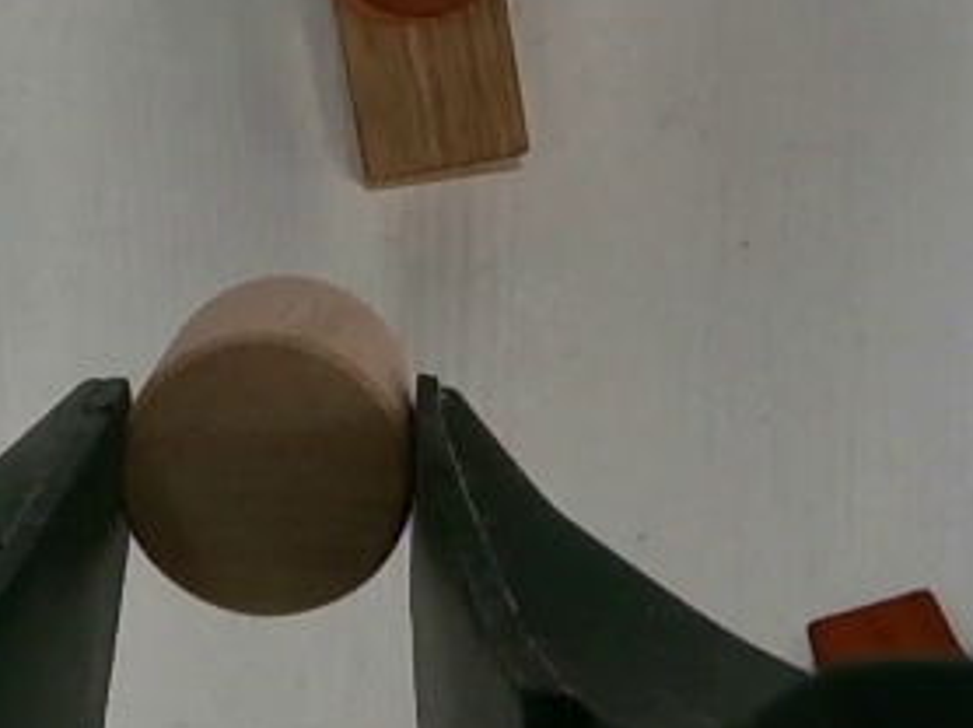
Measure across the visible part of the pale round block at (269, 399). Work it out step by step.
Physical span ~ 3.5 cm
Edges: (269, 281), (269, 614)
Span in pixels = 614 - 281 = 333 px
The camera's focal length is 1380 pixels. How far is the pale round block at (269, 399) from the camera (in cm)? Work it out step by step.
Distance from the camera = focal length * physical span / span in pixels = 1380 * 3.5 / 333 = 14.5 cm
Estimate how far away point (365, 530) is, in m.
0.136
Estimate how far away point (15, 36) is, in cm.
27.9
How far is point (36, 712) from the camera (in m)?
0.099
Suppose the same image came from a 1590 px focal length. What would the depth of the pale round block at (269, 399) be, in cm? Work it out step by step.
Distance from the camera = focal length * physical span / span in pixels = 1590 * 3.5 / 333 = 16.7 cm
